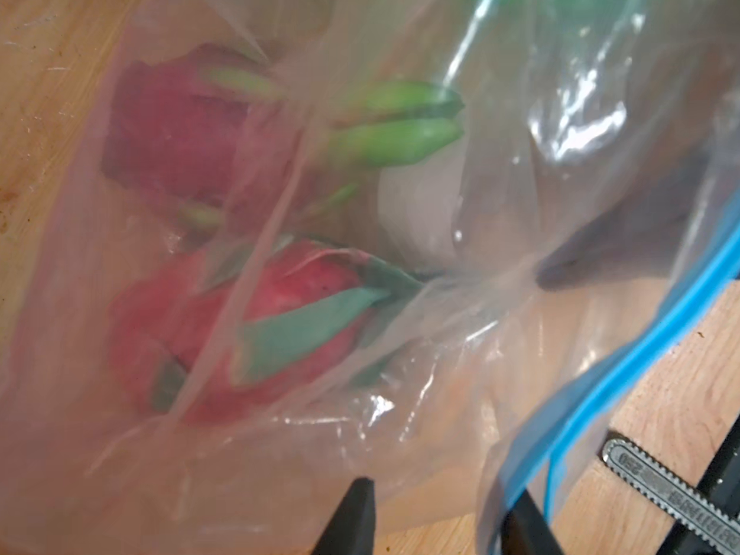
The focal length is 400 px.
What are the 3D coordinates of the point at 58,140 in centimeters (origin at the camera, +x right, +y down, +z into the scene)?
(-21.0, -8.8, 30.9)

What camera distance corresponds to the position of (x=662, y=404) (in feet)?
0.648

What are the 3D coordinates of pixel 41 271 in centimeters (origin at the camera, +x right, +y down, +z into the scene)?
(-21.7, -0.4, 30.6)

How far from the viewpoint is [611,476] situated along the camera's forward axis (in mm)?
203

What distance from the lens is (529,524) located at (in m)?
0.074

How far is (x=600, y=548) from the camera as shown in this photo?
20.3cm

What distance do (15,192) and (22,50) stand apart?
96 mm

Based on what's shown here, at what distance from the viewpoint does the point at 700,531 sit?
18.4 cm

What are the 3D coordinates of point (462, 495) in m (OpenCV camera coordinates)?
(0.054, 0.116, 0.222)

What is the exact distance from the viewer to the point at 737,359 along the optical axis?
18.8 centimetres

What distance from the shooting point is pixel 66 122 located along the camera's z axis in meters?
0.308

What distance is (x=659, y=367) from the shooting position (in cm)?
19.9

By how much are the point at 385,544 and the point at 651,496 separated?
0.150 metres

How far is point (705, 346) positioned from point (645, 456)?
65mm

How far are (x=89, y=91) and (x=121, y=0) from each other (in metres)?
0.063

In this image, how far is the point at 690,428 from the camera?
19.3cm
